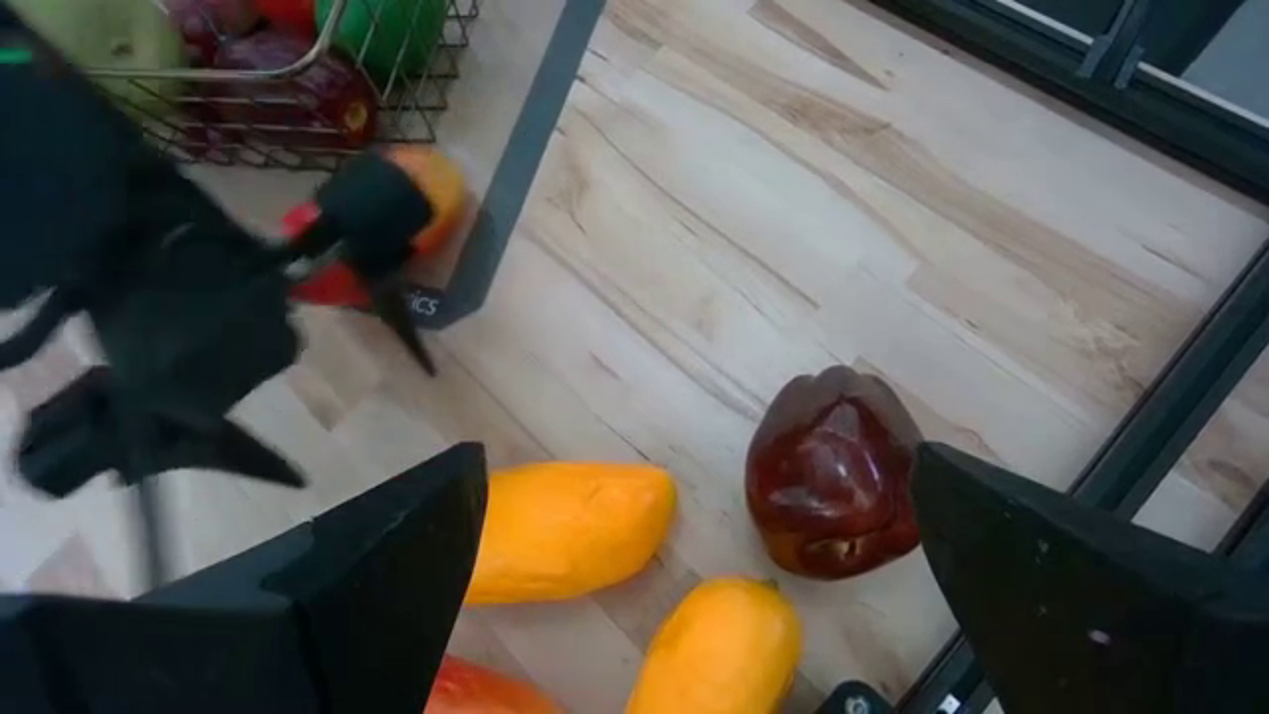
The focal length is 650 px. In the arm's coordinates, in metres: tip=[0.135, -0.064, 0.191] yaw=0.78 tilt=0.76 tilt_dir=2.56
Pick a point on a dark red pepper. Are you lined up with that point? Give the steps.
Dark red pepper: at (833, 476)
Where the gripper would land if it went straight down: (747, 562)
Gap right in the picture ≈ 0.035 m
Gap up in the picture ≈ 0.024 m
Picture right, in the arm's axes = (cos(yaw), sin(yaw)) = (cos(0.78), sin(0.78)) = (0.711, 0.703)
Picture up, in the arm's axes = (-sin(yaw), cos(yaw)) = (-0.703, 0.711)
Move = gap right × picture right + gap up × picture up = 0.035 × (0.711, 0.703) + 0.024 × (-0.703, 0.711) = (0.008, 0.042) m
Target = tip + move = (0.135, -0.064) + (0.008, 0.042) = (0.143, -0.022) m
Length of the move = √(0.008² + 0.042²) = 0.043 m
Lined up (within 0.02 m)? 0.043 ≥ 0.02, so no
